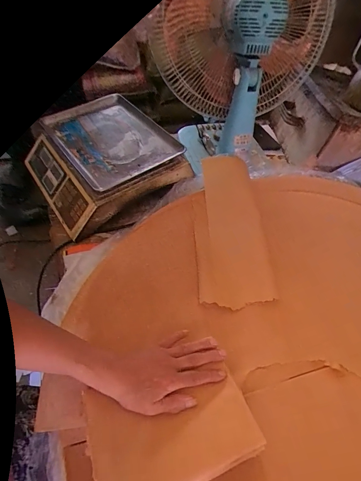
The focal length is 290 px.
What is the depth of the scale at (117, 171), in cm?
72.1
